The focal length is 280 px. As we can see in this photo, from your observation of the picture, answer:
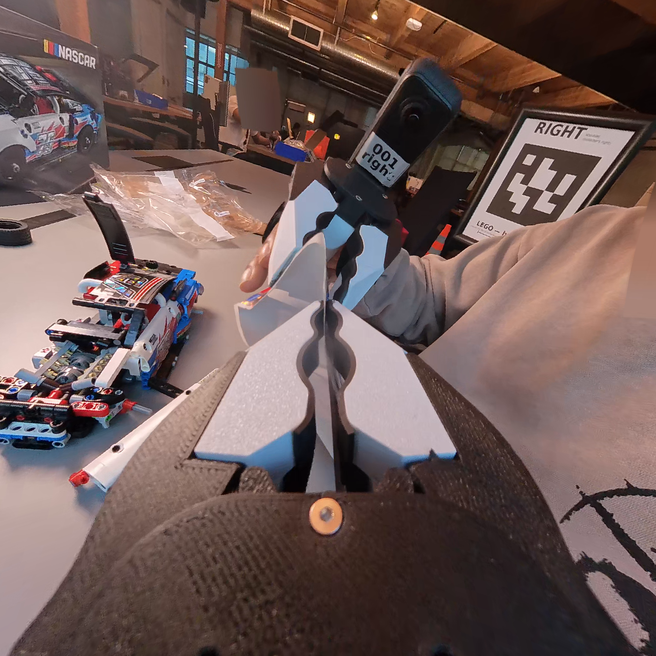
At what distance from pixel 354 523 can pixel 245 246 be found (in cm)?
65.0

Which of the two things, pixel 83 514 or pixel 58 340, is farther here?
pixel 58 340

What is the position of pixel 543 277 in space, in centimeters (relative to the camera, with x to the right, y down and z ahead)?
(25.0, -5.8, 31.9)

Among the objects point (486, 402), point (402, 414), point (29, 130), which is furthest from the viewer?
point (29, 130)

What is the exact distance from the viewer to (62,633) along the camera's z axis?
40 millimetres

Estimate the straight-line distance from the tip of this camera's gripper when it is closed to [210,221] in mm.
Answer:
551

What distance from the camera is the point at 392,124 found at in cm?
20.2

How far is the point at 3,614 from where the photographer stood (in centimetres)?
13.9

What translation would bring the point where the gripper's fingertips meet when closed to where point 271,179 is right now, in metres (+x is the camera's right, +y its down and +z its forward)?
(-0.273, -0.704, 1.183)

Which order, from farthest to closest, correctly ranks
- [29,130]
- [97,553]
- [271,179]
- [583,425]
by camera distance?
[271,179]
[29,130]
[583,425]
[97,553]

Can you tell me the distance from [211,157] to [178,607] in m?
1.66

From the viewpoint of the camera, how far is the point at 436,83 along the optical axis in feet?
0.57

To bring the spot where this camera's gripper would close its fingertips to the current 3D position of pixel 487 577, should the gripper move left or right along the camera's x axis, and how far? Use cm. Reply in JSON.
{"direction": "right", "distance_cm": 2.5}

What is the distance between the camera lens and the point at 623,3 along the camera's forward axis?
8.885ft

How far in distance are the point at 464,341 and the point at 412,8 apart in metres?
6.55

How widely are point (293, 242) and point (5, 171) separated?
611 mm

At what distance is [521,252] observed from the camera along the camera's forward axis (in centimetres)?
36.3

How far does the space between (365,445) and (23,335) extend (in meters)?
0.37

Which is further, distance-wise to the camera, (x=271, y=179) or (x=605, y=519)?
(x=271, y=179)

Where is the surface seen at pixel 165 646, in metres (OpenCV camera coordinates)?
(-0.022, 0.043, 0.037)

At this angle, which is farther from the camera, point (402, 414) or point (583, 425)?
point (583, 425)

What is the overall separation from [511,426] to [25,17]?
845 millimetres

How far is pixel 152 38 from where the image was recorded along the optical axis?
3.94 m

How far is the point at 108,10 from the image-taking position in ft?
10.83

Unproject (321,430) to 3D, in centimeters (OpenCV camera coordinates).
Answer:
(-0.4, 6.1, 16.3)

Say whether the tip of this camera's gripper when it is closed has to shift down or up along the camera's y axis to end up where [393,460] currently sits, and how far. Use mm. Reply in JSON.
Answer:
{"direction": "down", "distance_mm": 45}

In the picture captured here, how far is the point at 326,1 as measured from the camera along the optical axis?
4.88 m
